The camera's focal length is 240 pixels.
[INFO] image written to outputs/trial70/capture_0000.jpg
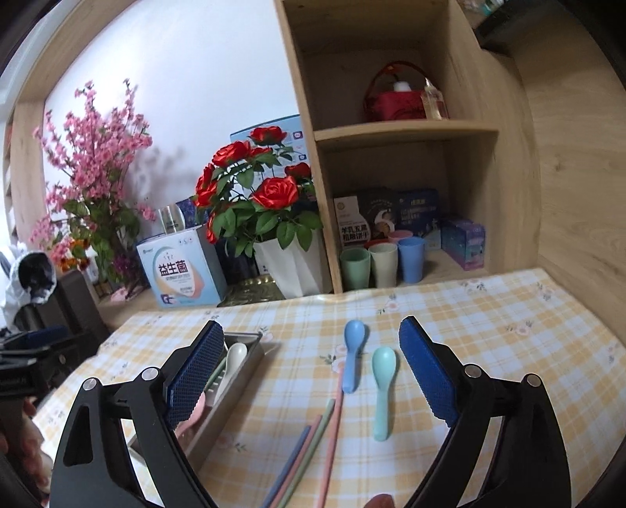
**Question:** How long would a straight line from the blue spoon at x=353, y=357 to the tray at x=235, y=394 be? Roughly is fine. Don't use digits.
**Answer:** Seven inches.

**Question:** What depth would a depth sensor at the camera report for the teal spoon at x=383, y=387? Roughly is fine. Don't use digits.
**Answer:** Ten inches.

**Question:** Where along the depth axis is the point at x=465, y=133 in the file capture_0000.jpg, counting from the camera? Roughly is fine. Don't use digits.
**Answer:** Seventeen inches.

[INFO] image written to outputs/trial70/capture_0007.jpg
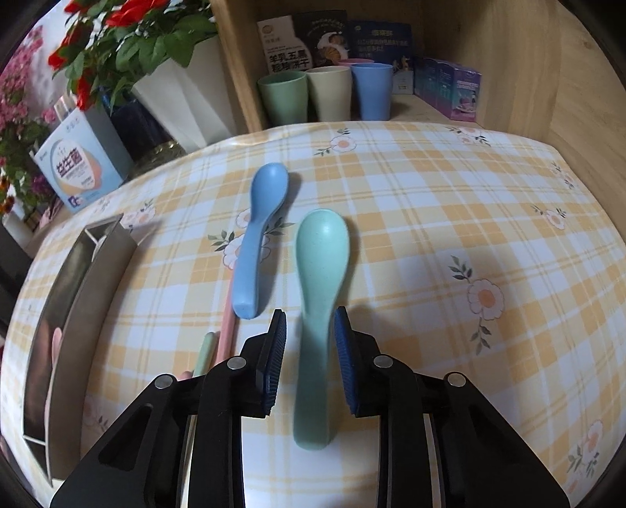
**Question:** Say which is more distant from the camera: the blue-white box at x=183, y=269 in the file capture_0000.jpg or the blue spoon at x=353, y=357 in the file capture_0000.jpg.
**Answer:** The blue-white box.

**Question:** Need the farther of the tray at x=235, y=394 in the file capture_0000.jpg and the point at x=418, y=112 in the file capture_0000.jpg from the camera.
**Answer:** The point at x=418, y=112 in the file capture_0000.jpg.

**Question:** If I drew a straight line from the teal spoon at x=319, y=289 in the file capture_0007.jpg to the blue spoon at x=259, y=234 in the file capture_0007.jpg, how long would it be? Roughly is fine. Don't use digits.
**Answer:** Two inches.

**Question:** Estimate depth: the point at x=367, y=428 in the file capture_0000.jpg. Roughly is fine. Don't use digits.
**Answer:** Nine inches.

